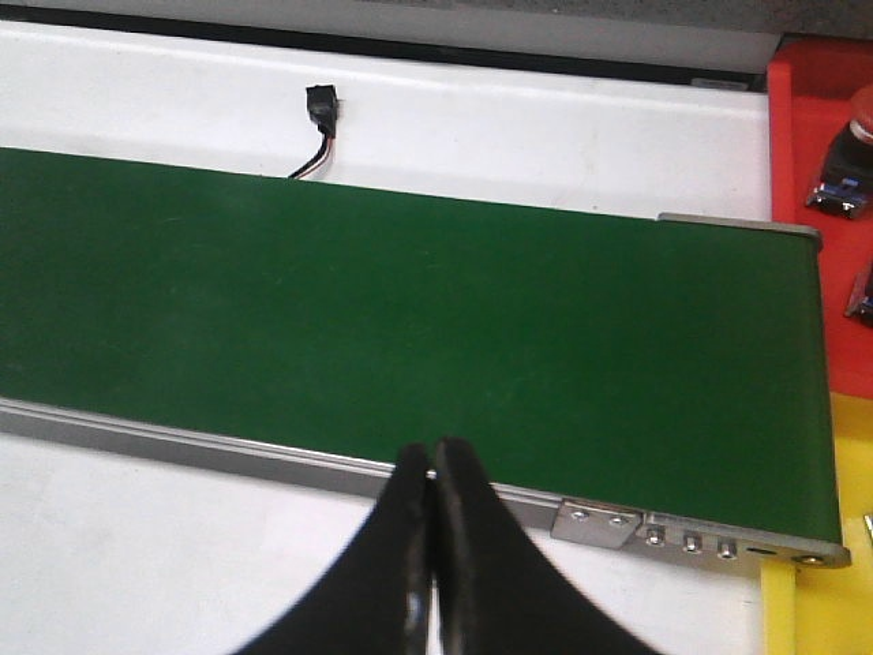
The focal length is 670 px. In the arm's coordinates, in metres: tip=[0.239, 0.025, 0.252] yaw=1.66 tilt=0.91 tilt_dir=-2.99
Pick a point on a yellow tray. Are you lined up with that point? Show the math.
Yellow tray: pixel (816, 610)
Going straight down, the gripper lands at: (485, 626)
Gap right in the image ≈ 0.152 m
Gap up in the image ≈ 0.013 m
Image right, in the arm's axes = (cos(yaw), sin(yaw)) = (cos(1.66), sin(1.66)) = (-0.089, 0.996)
Image up, in the arm's axes = (-sin(yaw), cos(yaw)) = (-0.996, -0.089)
Move = gap right × image right + gap up × image up = 0.152 × (-0.089, 0.996) + 0.013 × (-0.996, -0.089) = (-0.026, 0.150) m
Goal = tip + move = (0.239, 0.025) + (-0.026, 0.150) = (0.213, 0.175) m
Distance to move = √((-0.026)² + 0.150²) = 0.152 m
Lined up (within 0.02 m)? 0.152 ≥ 0.02, so no
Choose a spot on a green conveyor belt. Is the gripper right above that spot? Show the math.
Green conveyor belt: pixel (619, 360)
Going straight down, the gripper lands at: (485, 626)
Gap right in the image ≈ 0.067 m
Gap up in the image ≈ 0.108 m
Image right, in the arm's axes = (cos(yaw), sin(yaw)) = (cos(1.66), sin(1.66)) = (-0.089, 0.996)
Image up, in the arm's axes = (-sin(yaw), cos(yaw)) = (-0.996, -0.089)
Move = gap right × image right + gap up × image up = 0.067 × (-0.089, 0.996) + 0.108 × (-0.996, -0.089) = (-0.114, 0.057) m
Goal = tip + move = (0.239, 0.025) + (-0.114, 0.057) = (0.125, 0.082) m
Distance to move = √((-0.114)² + 0.057²) = 0.127 m
Lined up (within 0.02 m)? 0.127 ≥ 0.02, so no
